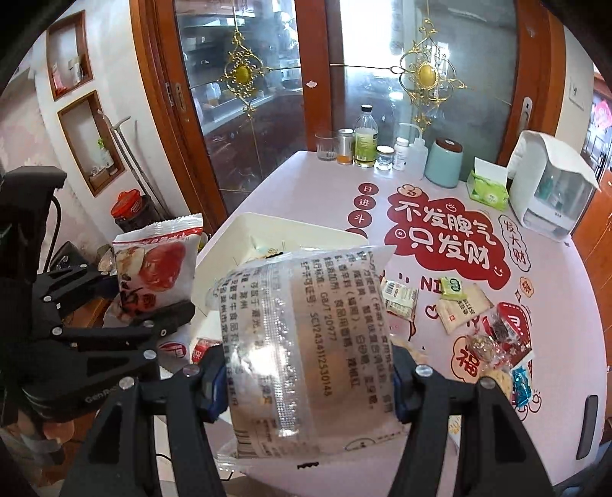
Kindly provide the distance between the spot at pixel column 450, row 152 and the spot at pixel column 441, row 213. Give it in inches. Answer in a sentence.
Measured in 3D, the distance from the spot at pixel column 450, row 152 to the spot at pixel column 441, row 213 is 7.5 inches.
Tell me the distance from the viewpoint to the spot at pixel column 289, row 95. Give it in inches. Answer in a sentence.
The spot at pixel column 289, row 95 has a depth from the camera of 26.5 inches.
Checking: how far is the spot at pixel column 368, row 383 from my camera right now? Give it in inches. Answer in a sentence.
In this image, the depth of the spot at pixel column 368, row 383 is roughly 3.2 inches.
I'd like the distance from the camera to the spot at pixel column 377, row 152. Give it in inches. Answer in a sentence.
The spot at pixel column 377, row 152 sits 25.3 inches from the camera.
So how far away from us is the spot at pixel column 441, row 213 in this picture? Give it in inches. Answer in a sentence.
The spot at pixel column 441, row 213 lies at roughly 20.4 inches from the camera.
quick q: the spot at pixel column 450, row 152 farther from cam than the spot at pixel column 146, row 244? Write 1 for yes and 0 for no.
1
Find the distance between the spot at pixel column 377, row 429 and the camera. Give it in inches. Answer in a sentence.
The estimated depth of the spot at pixel column 377, row 429 from the camera is 2.9 inches.
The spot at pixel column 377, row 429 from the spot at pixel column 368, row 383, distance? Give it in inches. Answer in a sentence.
The Euclidean distance from the spot at pixel column 377, row 429 to the spot at pixel column 368, row 383 measures 0.9 inches.
